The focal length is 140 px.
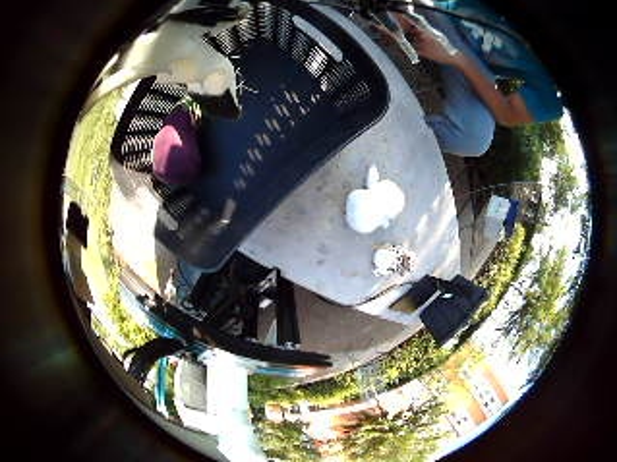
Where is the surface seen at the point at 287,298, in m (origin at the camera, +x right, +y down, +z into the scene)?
(-0.068, 0.211, 0.439)

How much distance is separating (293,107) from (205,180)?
216 millimetres

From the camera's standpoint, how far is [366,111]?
0.460ft

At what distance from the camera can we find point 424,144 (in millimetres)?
271

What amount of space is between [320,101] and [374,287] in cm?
58.1

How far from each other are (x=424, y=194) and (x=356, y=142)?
275 mm

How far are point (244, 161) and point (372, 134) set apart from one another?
26.6cm

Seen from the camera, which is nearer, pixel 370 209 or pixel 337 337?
pixel 370 209

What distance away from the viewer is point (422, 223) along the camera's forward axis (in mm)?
393

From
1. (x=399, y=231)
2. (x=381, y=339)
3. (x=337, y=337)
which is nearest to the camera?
(x=399, y=231)

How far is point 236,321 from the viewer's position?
52.2 cm

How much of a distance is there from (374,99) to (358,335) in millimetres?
2565

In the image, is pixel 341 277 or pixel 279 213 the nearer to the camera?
pixel 279 213

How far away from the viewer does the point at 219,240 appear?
240mm

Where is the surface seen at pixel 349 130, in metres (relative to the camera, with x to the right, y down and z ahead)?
(0.047, -0.119, 0.143)

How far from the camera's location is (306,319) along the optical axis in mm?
1396

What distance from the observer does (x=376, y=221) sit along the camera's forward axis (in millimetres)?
259

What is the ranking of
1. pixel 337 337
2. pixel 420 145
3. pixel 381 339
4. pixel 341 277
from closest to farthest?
pixel 420 145 → pixel 341 277 → pixel 337 337 → pixel 381 339

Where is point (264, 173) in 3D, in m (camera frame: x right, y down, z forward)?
(-0.085, -0.106, 0.255)

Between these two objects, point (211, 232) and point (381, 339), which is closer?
point (211, 232)

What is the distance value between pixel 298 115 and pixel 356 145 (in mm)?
133

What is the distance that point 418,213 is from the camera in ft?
1.219

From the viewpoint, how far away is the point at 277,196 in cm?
16.3
